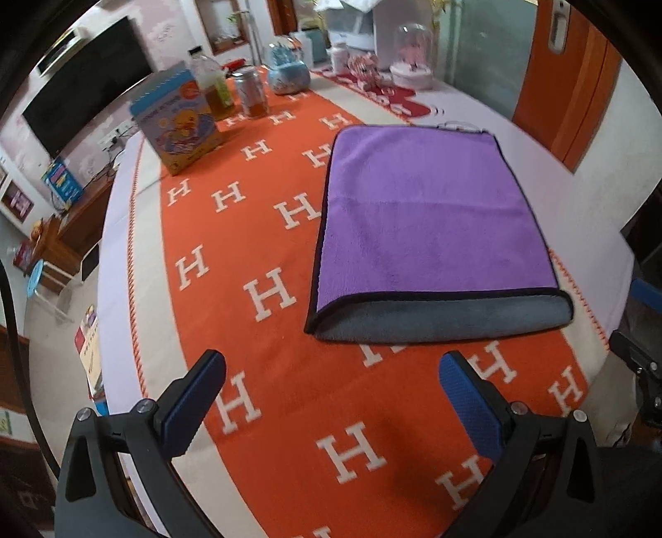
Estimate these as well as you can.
**Question:** What's the depth to the point at column 354, row 111?
**Answer:** About 40.1 centimetres

**Question:** What's the depth to the blue ornament near column 288, row 75?
**Answer:** About 42.5 centimetres

**Question:** What's the depth to the point at column 397, row 213?
**Answer:** About 27.5 centimetres

**Question:** What's the depth to the picture box near column 178, row 120?
**Answer:** About 31.1 centimetres

**Question:** What's the depth to the jar near column 253, row 93?
**Answer:** About 38.1 centimetres

**Question:** What's the depth to the point at column 242, row 95?
**Answer:** About 38.2 centimetres

**Question:** What's the camera's distance to the purple towel near column 430, row 215?
**Answer:** About 26.9 centimetres

**Question:** how far away is the purple towel near column 430, row 215 from the jar near column 253, row 93
**Answer:** About 40.8 centimetres

